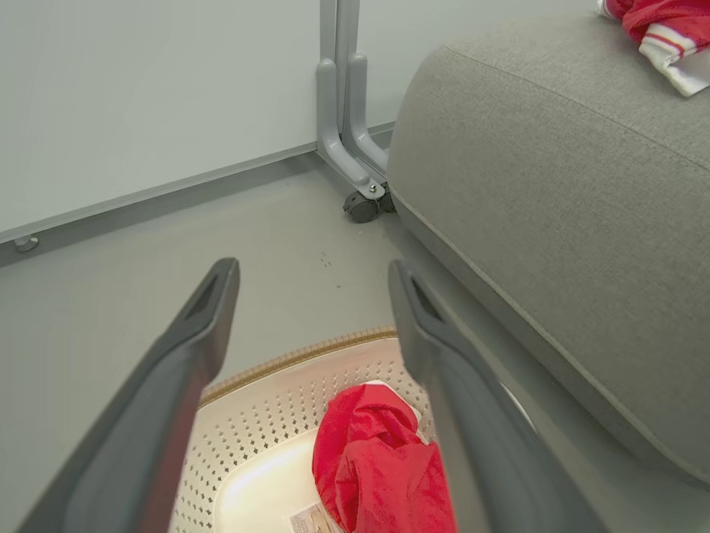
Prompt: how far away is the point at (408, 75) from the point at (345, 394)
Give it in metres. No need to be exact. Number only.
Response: 0.67

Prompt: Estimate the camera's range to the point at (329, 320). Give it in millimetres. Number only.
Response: 559

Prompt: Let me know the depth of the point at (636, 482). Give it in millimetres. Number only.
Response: 456

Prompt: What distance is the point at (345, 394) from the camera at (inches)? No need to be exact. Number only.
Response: 16

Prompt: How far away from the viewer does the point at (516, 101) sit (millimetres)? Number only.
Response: 395

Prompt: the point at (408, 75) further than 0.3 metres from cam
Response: Yes

